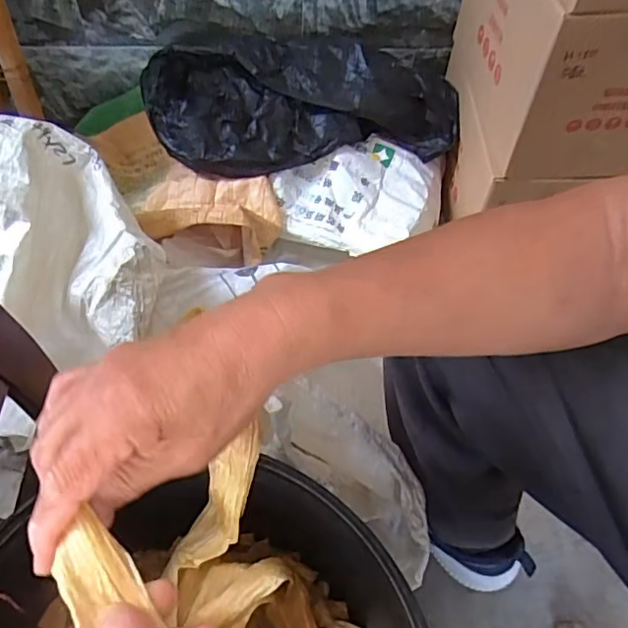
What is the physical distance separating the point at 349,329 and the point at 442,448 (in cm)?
22.1

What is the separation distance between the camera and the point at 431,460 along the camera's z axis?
1.625 feet

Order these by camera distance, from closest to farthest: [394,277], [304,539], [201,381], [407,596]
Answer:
[201,381], [394,277], [407,596], [304,539]

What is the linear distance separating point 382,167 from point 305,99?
18.3 centimetres

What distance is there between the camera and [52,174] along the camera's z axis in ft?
2.620

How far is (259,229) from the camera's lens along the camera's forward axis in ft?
3.087

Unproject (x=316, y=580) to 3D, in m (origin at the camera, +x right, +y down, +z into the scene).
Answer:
(0.000, 0.255, 0.543)

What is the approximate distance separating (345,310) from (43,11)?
986 mm

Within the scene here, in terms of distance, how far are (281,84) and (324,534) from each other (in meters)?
0.763

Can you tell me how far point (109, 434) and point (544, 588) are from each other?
2.285ft

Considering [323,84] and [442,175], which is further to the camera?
[442,175]

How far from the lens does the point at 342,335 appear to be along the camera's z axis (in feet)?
0.957

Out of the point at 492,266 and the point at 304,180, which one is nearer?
the point at 492,266

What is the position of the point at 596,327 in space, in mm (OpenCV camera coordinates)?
(164, 8, 351)

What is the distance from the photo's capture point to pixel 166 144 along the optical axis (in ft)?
3.142

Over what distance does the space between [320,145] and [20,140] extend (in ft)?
1.626

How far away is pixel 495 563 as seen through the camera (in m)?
0.673

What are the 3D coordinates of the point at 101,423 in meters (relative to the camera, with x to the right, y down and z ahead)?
(-0.093, 0.048, 0.239)

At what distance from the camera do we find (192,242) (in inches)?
37.87

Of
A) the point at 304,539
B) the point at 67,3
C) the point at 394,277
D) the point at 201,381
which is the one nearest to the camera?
the point at 201,381

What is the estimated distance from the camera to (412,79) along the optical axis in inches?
40.93

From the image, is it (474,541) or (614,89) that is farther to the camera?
(614,89)

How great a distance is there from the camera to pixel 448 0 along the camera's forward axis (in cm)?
107.2
